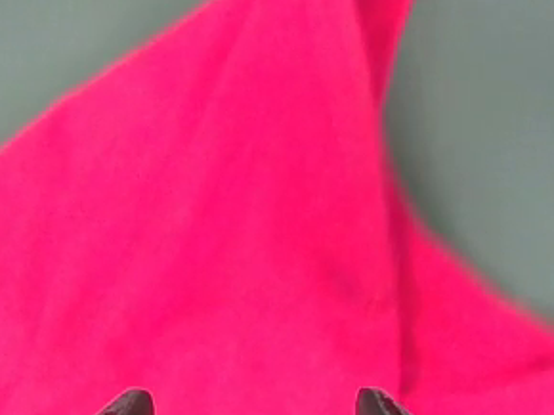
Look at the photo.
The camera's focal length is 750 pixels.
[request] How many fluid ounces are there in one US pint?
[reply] There are 16 US fluid ounces in one US pint.
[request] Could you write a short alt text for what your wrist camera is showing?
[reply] Close-up of bright pink fabric with soft folds spread over a plain grey-green surface.
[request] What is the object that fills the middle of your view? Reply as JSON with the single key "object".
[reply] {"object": "bright pink cloth"}
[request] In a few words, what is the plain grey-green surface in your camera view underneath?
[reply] Under the pink fabric
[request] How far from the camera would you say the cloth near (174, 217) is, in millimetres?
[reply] approximately 250 mm
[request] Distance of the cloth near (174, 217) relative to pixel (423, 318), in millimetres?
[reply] approximately 87 mm
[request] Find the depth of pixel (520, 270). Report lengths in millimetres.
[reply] approximately 224 mm
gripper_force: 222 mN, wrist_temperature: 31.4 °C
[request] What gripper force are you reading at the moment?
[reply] The gripper force reads 222 mN.
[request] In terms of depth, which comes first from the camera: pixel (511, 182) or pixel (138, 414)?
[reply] pixel (138, 414)
